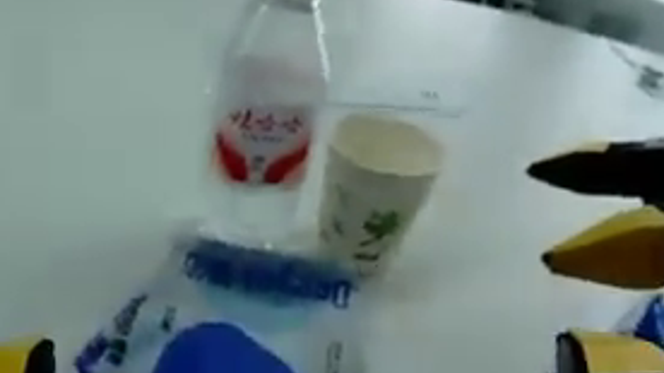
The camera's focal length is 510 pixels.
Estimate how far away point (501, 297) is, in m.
0.304
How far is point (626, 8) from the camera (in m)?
2.285
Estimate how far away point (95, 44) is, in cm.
52.0
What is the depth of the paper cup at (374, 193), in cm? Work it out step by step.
Physical size ≈ 5.8 cm
Edges: (323, 171), (418, 212)
Size in the image = √((418 − 323)² + (212 − 171)²) = 103 px
Distance = focal length × physical size / size in the image = 510 × 5.8 / 103 = 28.7 cm
